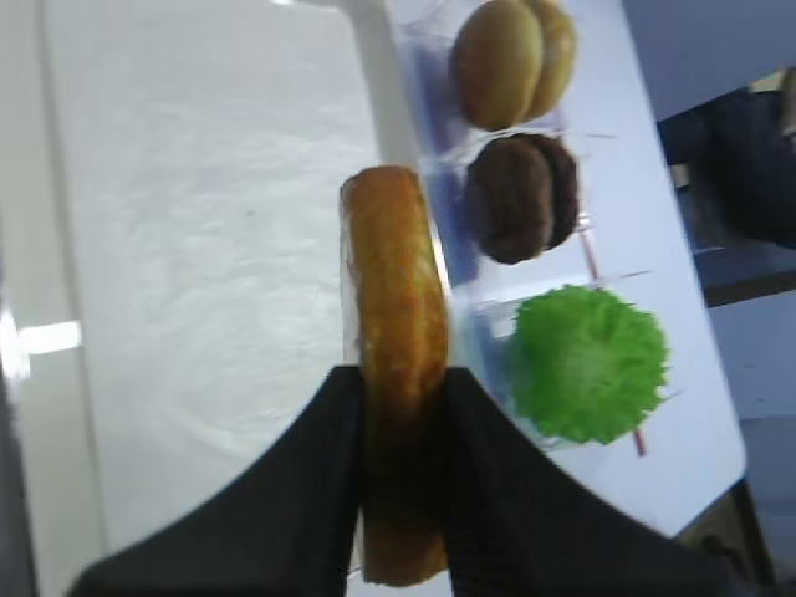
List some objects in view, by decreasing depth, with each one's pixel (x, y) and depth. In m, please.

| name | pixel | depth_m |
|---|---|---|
| clear plastic organizer | [484, 295] | 0.469 |
| tan potato | [496, 61] | 0.437 |
| tan potato | [560, 35] | 0.435 |
| brown cookie | [508, 199] | 0.426 |
| green spiky ball | [586, 365] | 0.422 |
| brown cookie | [562, 166] | 0.416 |

